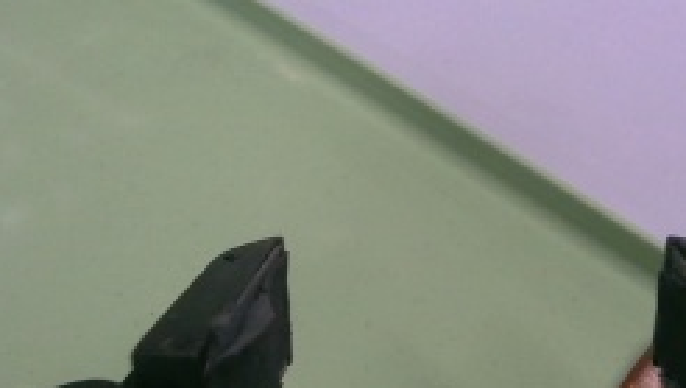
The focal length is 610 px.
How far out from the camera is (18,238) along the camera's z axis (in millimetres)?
194

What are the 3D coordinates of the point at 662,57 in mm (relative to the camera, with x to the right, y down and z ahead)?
(119, -51, 216)

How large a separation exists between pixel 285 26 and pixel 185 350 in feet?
0.577

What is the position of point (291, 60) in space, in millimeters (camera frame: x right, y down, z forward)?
(-17, -47, 226)

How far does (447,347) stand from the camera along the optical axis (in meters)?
0.159

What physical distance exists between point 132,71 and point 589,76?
164 millimetres

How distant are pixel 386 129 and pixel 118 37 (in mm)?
110

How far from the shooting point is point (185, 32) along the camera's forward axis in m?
0.240

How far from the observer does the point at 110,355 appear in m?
0.169

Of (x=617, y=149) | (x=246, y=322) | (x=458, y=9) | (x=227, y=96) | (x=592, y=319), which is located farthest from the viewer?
(x=458, y=9)

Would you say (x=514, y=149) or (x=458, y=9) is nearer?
(x=514, y=149)

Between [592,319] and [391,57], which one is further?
[391,57]

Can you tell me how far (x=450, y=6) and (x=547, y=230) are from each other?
0.108 m

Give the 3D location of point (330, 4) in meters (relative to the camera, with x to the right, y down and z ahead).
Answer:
(-0.004, -0.074, 0.248)

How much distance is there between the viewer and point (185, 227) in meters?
0.190

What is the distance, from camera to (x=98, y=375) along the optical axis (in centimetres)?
16.6

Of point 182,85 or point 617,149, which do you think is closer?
point 617,149

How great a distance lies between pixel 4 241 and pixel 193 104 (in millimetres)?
72

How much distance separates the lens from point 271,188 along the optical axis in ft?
0.640

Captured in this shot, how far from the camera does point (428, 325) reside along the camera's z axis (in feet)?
0.536

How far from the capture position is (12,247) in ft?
0.631

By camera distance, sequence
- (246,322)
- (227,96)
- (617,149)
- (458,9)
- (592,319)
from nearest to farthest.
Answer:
(246,322) → (592,319) → (617,149) → (227,96) → (458,9)

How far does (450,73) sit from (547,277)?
8.8 cm
